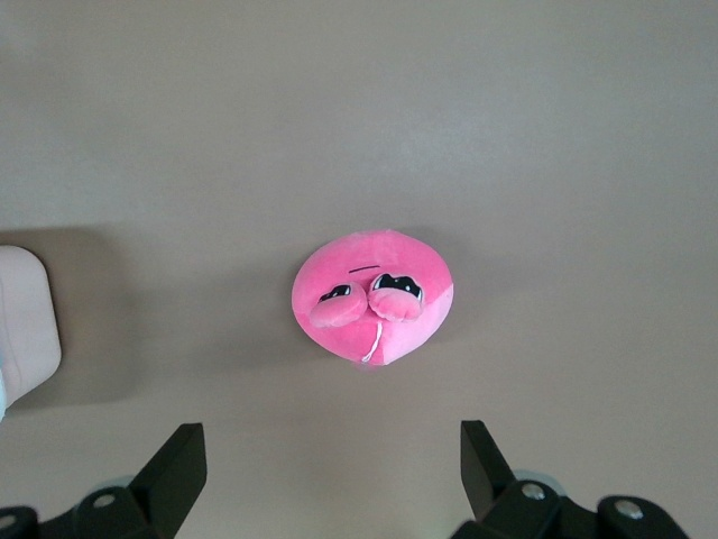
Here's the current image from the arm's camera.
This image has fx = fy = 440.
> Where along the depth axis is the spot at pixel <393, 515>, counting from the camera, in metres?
0.649 metres.
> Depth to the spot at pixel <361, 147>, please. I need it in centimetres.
56.2 centimetres.
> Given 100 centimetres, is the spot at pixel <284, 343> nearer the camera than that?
Yes.
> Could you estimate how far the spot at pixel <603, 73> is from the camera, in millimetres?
538 millimetres.
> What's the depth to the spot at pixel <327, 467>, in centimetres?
63.9 centimetres.
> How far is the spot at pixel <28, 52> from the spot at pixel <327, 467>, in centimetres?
69.1 centimetres.
